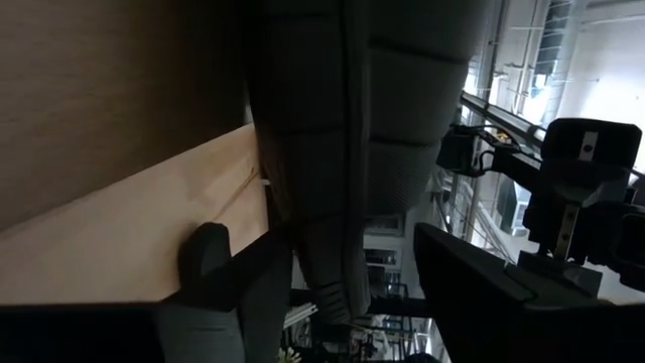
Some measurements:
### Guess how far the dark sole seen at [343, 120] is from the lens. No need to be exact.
Approximately 83 mm

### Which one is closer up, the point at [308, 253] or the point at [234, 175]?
The point at [308, 253]

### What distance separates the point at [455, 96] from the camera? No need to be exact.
Approximately 88 mm

